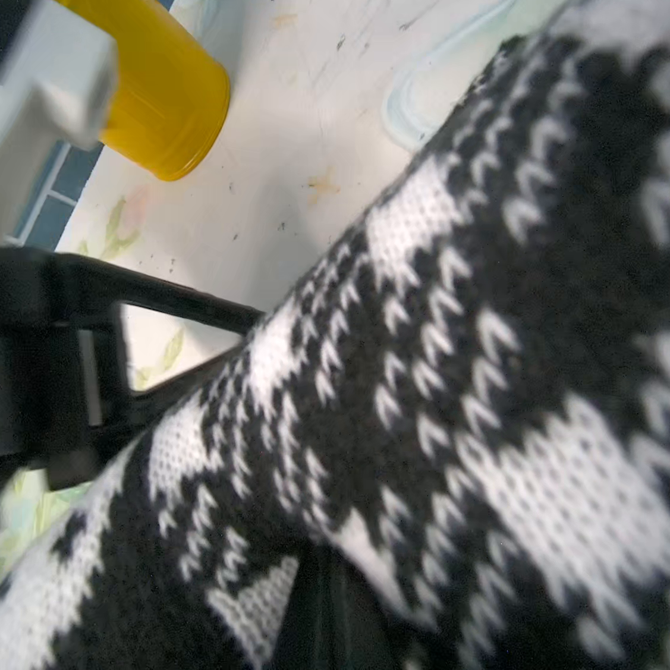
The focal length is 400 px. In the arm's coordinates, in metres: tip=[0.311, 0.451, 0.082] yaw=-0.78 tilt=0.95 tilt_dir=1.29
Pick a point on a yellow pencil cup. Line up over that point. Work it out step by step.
Yellow pencil cup: at (172, 96)
Where the gripper would land: (319, 549)
Offset right in the picture ≈ -0.128 m
Offset up in the picture ≈ 0.222 m
Picture right, in the arm's axes = (cos(yaw), sin(yaw)) = (cos(-0.78), sin(-0.78)) = (0.711, -0.703)
Picture up, in the arm's axes = (-sin(yaw), cos(yaw)) = (0.703, 0.711)
Move = offset right × picture right + offset up × picture up = -0.128 × (0.711, -0.703) + 0.222 × (0.703, 0.711) = (0.065, 0.248) m
Goal = tip + move = (0.311, 0.451) + (0.065, 0.248) = (0.376, 0.699) m
Length of the move = √(0.065² + 0.248²) = 0.256 m
Lined up before the move (within 0.02 m)? 0.256 ≥ 0.02, so no
